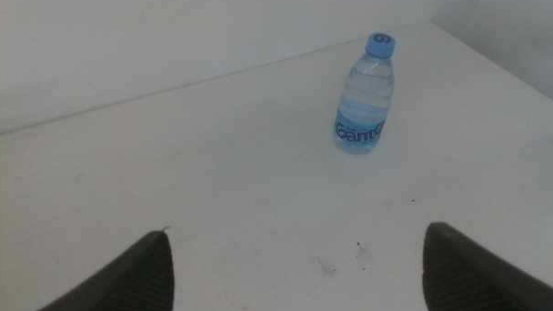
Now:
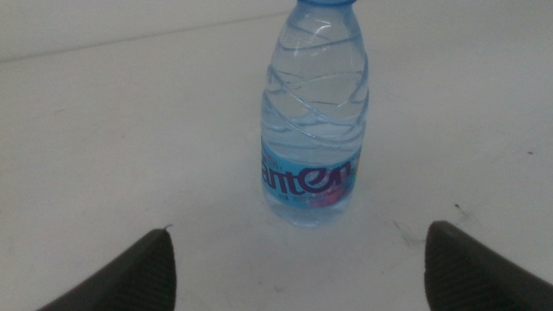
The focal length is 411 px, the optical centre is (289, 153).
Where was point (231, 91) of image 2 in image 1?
[207, 151]
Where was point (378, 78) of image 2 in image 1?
[316, 136]
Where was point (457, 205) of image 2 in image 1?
[358, 243]
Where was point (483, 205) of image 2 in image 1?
[375, 242]
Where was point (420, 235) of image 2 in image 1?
[333, 266]
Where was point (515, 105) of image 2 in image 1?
[410, 159]
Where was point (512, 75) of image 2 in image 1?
[413, 131]
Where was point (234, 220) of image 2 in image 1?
[215, 261]
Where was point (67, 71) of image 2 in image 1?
[79, 135]
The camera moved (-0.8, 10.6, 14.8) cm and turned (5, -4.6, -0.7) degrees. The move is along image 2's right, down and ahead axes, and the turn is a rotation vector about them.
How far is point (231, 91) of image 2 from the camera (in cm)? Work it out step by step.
Match in image 1: (207, 151)
Lens distortion: small
Without the rotation = (207, 151) rotated by (-5, 4.6, 0.7) degrees = (240, 186)
Disparity in y = 186 − 91 = 95 px
Pixels from centre = 186 − 153 = 33 px
Depth = (focal length × move down − pixels from centre × move ahead) / disparity = (411 × 10.6 − 33 × 14.8) / 95 = (4356.6 − 488.4) / 95 = 3868.2 / 95 = 40.7 cm
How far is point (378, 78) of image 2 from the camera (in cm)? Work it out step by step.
Match in image 1: (316, 136)
Lens distortion: small
Without the rotation = (316, 136) rotated by (-5, 4.6, 0.7) degrees = (349, 172)
Disparity in y = 172 − 78 = 94 px
Pixels from centre = 172 − 153 = 19 px
Depth = (focal length × move down − pixels from centre × move ahead) / disparity = (411 × 10.6 − 19 × 14.8) / 94 = (4356.6 − 281.2) / 94 = 4075.4 / 94 = 43.4 cm
